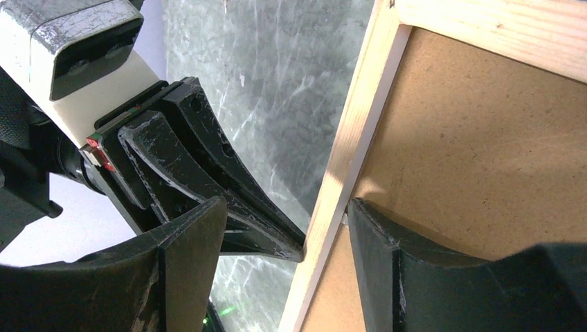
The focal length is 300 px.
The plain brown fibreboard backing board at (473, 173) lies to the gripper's right.
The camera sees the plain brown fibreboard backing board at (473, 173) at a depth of 101 mm.
